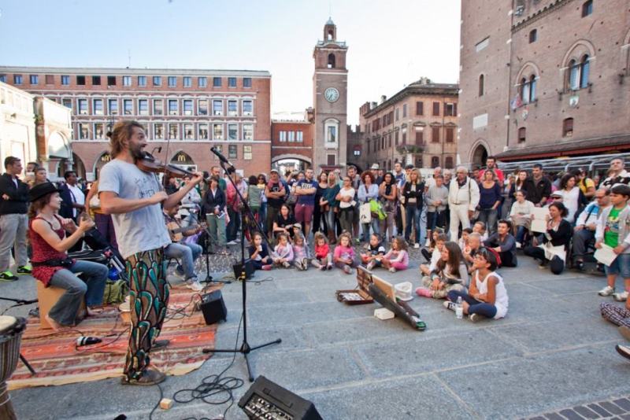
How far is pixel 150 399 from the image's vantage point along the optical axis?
2857mm

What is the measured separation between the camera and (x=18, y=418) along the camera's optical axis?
8.79 feet

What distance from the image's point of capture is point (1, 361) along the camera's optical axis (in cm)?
226

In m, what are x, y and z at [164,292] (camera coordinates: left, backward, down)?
(1.25, -3.04, 0.69)

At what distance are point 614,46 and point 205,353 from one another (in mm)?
23474

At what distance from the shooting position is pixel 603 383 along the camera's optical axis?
119 inches

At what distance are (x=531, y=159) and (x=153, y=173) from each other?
24961 mm

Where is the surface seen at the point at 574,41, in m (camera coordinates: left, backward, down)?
(-14.45, -20.31, -9.41)

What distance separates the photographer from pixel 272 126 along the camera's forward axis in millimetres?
49656

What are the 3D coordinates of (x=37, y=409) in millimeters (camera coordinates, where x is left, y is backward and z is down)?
(2102, -2762, 1512)

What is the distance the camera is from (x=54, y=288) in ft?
13.9

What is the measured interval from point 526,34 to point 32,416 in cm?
2927

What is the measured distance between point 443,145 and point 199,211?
135 feet

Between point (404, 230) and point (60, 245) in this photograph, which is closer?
point (60, 245)

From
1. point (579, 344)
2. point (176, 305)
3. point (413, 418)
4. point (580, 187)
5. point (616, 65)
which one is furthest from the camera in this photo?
point (616, 65)

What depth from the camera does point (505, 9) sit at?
25172mm

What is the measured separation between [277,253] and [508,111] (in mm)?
23978

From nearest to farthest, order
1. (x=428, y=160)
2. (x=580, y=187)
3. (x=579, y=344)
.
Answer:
(x=579, y=344)
(x=580, y=187)
(x=428, y=160)

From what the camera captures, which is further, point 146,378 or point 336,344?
point 336,344

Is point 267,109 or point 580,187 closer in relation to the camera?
point 580,187

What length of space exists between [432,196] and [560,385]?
20.0 ft

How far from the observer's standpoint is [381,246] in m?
7.70

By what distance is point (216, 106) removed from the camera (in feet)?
155
